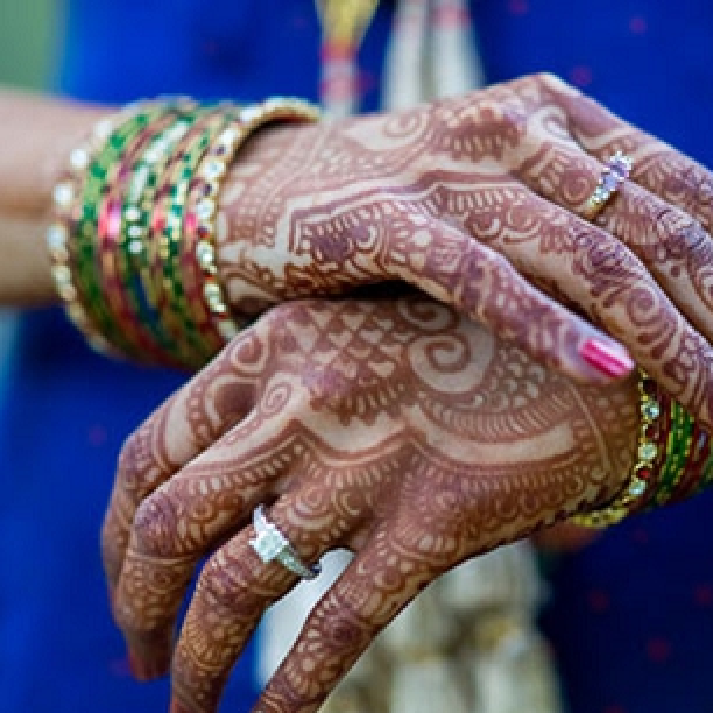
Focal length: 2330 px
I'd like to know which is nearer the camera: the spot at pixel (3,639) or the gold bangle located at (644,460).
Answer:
The gold bangle located at (644,460)
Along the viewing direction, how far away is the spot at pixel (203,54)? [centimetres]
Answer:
About 76.3 cm
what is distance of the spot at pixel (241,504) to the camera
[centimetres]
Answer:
About 58.0 cm
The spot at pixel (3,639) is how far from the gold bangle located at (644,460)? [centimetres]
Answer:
About 29.7 cm
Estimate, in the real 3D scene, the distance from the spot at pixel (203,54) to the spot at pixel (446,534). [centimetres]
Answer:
About 25.6 cm
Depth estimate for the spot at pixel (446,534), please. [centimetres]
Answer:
About 57.3 cm
